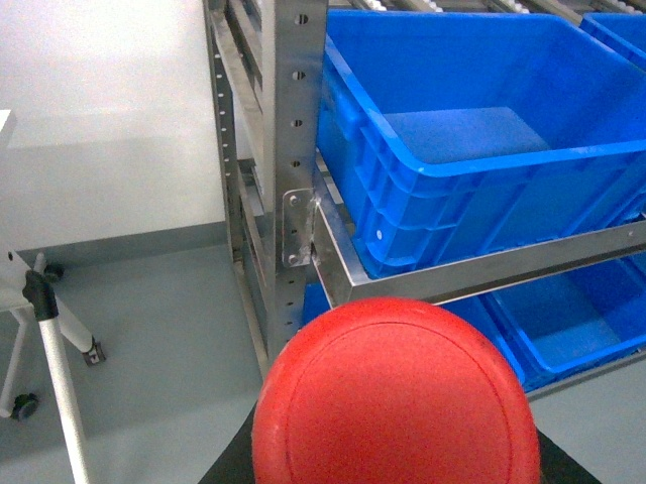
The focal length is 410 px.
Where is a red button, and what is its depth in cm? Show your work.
Position in the image: (394, 399)
Edge pixels: (261, 390), (523, 390)
Apparent size = 523 - 261 = 262 px
Real size ~ 4.3 cm
Distance = focal length * real size / apparent size = 410 * 4.3 / 262 = 6.7 cm
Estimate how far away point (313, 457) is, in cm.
6.3
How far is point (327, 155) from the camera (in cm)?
53.9
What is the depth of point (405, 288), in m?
0.471
